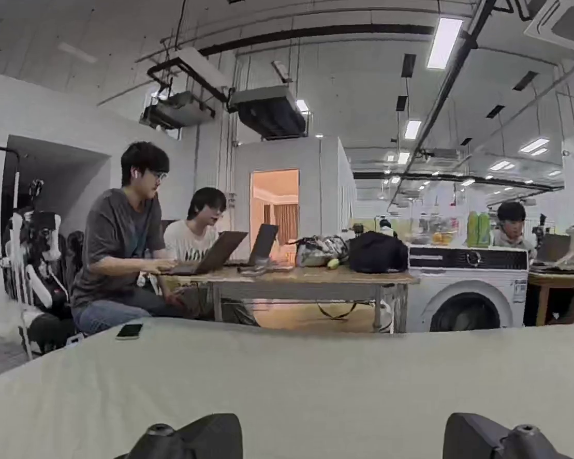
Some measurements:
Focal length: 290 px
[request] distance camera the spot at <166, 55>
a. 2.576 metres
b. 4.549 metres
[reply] b.
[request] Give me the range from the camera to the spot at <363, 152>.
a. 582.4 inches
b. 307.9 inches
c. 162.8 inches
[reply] b.
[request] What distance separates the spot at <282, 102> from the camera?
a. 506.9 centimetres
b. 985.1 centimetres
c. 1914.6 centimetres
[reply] a.
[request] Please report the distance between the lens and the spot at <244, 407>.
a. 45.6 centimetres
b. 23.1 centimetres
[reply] a.
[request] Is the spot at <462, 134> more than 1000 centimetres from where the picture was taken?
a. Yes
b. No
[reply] b.
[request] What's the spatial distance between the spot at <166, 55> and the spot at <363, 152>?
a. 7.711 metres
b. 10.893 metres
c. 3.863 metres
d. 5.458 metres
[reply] d.
